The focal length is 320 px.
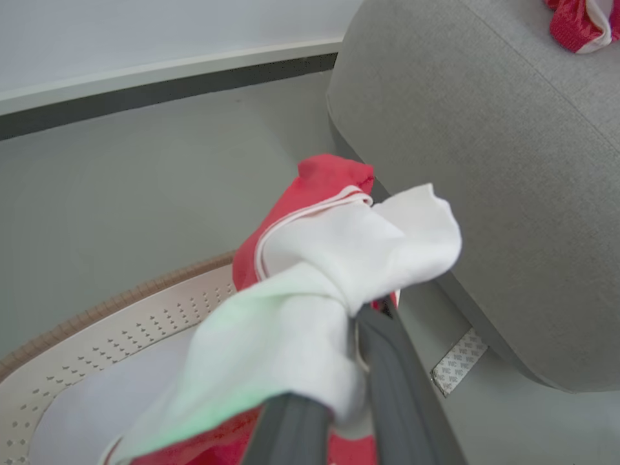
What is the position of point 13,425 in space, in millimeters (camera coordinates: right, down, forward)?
(-238, 155, 252)

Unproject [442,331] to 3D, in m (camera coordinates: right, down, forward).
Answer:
(0.222, 0.166, 0.498)

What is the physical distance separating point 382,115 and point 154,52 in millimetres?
375

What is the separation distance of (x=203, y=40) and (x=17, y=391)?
1.735 ft

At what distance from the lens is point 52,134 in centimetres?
51.9

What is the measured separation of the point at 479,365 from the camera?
0.475 m

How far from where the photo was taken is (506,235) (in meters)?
0.313

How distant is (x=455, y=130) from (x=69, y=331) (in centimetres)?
39.4

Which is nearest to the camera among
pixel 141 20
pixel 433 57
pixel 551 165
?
pixel 551 165

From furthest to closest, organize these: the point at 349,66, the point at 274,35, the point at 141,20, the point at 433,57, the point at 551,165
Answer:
the point at 274,35, the point at 141,20, the point at 349,66, the point at 433,57, the point at 551,165

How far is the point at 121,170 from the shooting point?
1.695 ft

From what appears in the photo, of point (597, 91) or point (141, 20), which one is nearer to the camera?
point (597, 91)

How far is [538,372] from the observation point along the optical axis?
345 mm

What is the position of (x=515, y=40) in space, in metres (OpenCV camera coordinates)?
(0.208, -0.196, 0.299)

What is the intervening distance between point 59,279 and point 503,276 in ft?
1.778

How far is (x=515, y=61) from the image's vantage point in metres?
0.293

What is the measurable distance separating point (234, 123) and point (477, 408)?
652mm

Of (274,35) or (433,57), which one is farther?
(274,35)

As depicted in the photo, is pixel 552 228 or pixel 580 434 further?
pixel 580 434

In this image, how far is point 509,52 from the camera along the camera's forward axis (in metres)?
0.296

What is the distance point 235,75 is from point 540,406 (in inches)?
31.36

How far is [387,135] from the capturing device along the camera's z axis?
39.0 centimetres

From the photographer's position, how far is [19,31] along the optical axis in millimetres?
394
